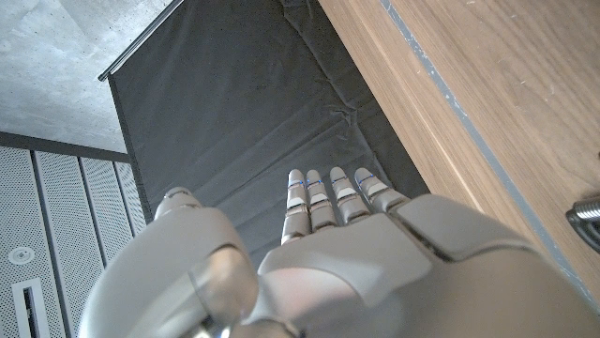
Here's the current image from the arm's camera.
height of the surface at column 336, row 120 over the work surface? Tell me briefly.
Its height is 0.114 m.
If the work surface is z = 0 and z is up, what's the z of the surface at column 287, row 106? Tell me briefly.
It's 0.220 m up.
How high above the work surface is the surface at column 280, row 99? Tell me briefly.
Its height is 0.230 m.
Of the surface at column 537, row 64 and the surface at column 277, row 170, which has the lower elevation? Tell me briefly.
The surface at column 537, row 64 is lower.
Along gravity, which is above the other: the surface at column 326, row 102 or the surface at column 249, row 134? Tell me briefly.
It's the surface at column 249, row 134.
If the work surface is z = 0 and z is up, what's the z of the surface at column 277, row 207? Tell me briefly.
Its height is 0.372 m.
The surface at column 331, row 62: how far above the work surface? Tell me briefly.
Its height is 0.049 m.
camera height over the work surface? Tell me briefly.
It's 0.176 m up.
